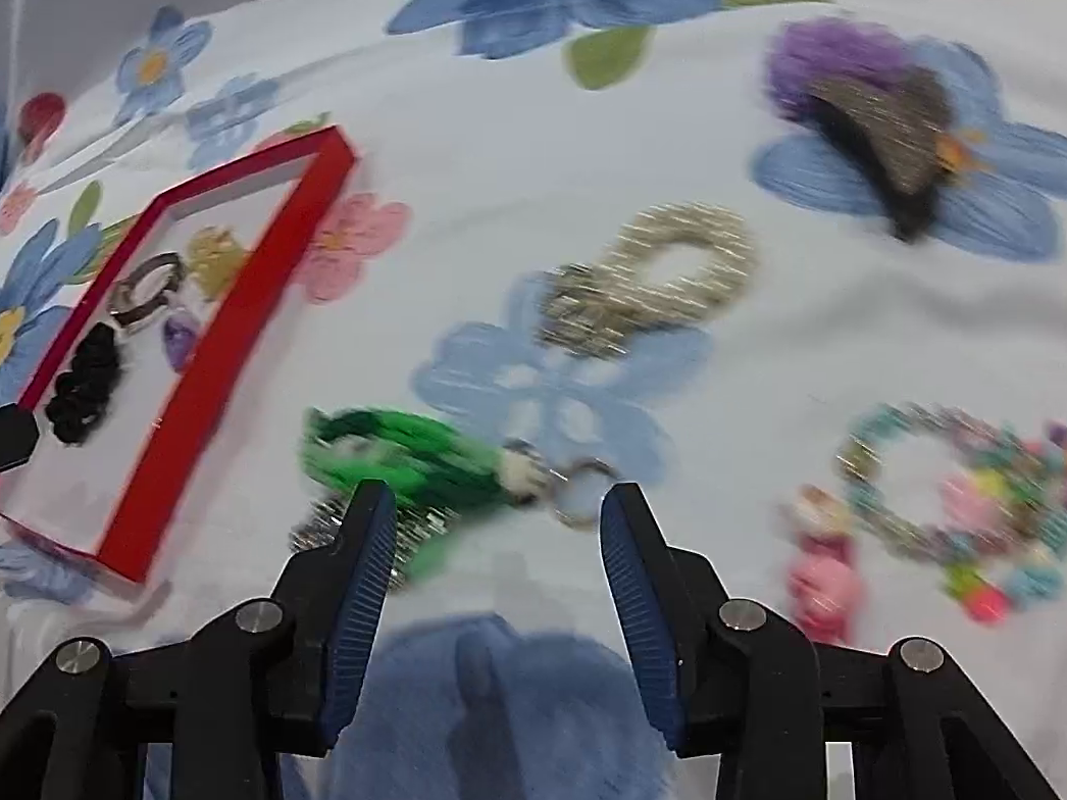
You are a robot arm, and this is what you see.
Q1. How long is the pearl scrunchie in actual size? Measure in inches. Digits only.
A1. 3.6

Q2. If I drew a straight line from the small pink charm located at column 826, row 575 to the purple puff located at column 832, row 63, how long would it be? Measure in inches. Digits only.
A2. 9.2

